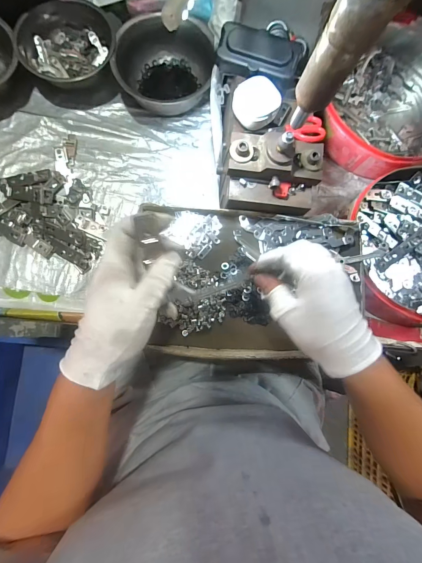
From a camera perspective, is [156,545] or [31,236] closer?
[156,545]

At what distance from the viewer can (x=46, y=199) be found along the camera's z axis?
0.42 m

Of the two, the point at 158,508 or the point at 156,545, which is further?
the point at 158,508

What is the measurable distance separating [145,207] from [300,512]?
358mm

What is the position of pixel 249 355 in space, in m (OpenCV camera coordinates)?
(0.048, 0.095, 0.359)

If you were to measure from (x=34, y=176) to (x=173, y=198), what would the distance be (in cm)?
21.5

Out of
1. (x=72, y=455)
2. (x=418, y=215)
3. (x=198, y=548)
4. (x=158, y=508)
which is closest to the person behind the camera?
(x=198, y=548)

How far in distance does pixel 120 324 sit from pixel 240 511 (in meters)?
0.18

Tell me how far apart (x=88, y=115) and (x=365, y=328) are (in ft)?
1.66

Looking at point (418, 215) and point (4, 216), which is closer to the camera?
point (4, 216)

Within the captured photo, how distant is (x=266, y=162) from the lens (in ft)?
1.14

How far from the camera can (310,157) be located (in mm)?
357

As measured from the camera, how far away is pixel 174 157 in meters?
0.47

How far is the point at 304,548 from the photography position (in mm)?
201

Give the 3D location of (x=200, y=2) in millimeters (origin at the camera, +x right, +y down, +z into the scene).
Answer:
(-18, -426, 441)

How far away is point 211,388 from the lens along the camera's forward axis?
0.43m

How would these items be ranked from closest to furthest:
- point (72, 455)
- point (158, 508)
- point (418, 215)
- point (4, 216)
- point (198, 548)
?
point (198, 548) < point (158, 508) < point (72, 455) < point (4, 216) < point (418, 215)

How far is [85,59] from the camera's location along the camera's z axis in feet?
1.49

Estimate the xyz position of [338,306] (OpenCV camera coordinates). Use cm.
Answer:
(11.2, 2.3, 25.3)

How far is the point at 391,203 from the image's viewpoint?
1.538 ft

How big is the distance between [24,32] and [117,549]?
66.7 centimetres

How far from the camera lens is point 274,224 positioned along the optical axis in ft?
1.30

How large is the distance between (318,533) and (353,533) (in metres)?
0.03
